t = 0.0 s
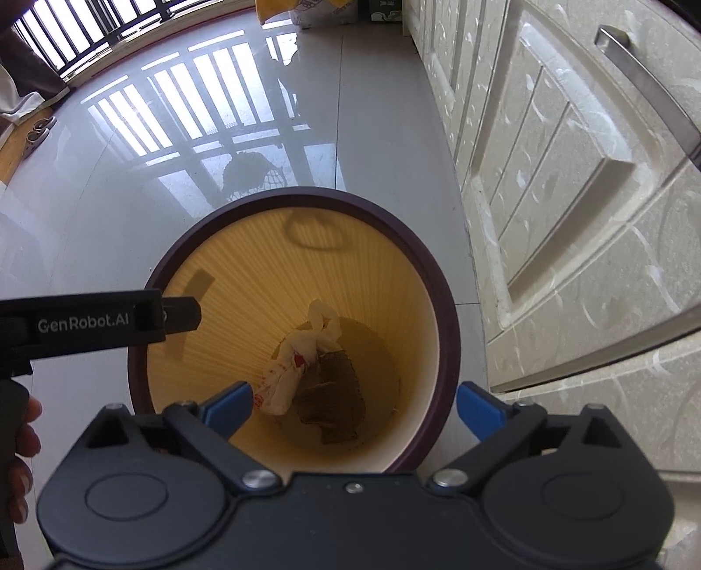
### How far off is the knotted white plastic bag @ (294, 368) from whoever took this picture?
42.5 centimeters.

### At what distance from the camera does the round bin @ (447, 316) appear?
20.3 centimeters from the camera.

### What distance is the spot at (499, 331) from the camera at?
Somewhere near 32.9 centimeters.

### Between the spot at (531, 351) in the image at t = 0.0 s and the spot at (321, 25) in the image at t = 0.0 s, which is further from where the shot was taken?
I think the spot at (321, 25) in the image at t = 0.0 s.

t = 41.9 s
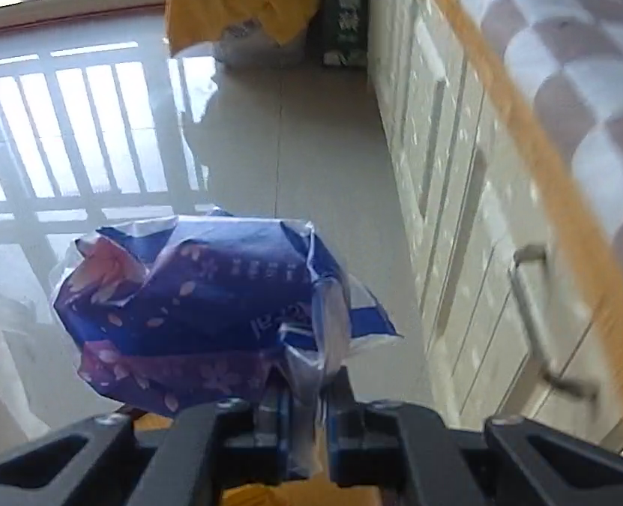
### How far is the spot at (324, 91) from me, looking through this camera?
Roughly 126.8 centimeters from the viewpoint.

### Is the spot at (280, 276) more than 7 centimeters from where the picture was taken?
yes

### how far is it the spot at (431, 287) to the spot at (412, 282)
Around 21.9 centimeters, point to point.

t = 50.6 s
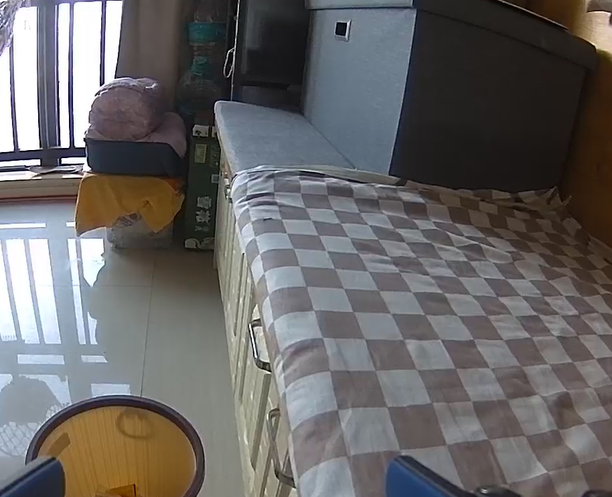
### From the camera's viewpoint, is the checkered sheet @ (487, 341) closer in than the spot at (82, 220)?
yes

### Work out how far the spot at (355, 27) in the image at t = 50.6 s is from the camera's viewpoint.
94.7 centimeters, roughly.

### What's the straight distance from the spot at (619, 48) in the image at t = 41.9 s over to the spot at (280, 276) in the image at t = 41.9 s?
Best guess: 19.6 centimeters.

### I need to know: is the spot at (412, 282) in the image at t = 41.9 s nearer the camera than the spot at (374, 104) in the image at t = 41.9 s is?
yes

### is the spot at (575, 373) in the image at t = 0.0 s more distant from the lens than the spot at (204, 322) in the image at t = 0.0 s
no

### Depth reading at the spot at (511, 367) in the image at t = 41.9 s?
36.4 centimeters, roughly.

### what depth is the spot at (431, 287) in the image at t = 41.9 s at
Maybe 63.9 centimeters.

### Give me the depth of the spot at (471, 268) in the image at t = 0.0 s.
About 49.2 centimeters from the camera.

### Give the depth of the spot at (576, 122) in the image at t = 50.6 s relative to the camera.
Roughly 82.6 centimeters.

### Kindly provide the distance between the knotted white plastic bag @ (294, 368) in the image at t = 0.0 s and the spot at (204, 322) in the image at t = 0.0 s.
Around 16.0 centimeters.

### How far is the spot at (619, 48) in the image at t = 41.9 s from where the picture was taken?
Roughly 21.7 centimeters.

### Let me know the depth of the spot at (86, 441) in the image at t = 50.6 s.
About 67.3 centimeters.

